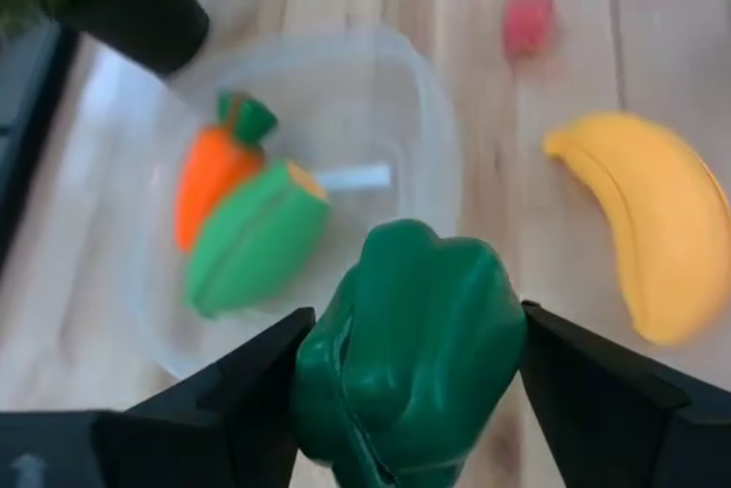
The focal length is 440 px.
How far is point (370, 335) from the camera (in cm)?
7.7
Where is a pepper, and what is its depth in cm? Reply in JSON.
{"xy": [409, 354], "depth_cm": 7.4}
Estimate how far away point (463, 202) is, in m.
0.21
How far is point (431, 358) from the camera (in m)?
0.07
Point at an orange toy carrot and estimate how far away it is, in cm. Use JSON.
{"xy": [225, 156], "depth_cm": 22.7}
